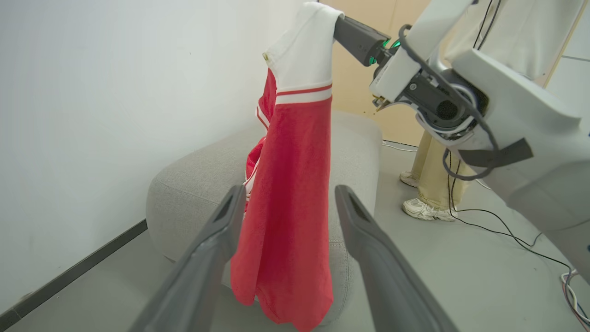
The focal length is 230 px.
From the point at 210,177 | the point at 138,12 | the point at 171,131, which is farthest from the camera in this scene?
the point at 171,131

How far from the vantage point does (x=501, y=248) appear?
38.08 inches

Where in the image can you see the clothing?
[253,158]

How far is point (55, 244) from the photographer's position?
59.1cm

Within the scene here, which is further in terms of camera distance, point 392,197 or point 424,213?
point 392,197

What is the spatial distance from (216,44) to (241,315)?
1008 mm

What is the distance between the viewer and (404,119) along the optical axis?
1996 mm

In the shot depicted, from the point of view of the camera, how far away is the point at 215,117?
105.6 cm

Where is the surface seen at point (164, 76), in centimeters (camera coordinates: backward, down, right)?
(-76.4, -34.4, -45.7)

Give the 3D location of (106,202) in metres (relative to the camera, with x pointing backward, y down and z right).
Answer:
(-0.704, 0.087, -0.614)

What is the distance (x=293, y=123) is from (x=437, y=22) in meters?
0.15

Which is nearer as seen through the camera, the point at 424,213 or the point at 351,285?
the point at 351,285

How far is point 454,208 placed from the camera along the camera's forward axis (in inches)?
43.08

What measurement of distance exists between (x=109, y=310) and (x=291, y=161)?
73.4 centimetres

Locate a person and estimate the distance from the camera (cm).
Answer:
(428, 157), 108.2 cm

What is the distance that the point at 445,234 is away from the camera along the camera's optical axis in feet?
3.35

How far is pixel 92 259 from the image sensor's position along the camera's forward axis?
0.70 meters

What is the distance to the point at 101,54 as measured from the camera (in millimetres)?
581

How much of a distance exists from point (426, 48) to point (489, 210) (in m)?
1.50
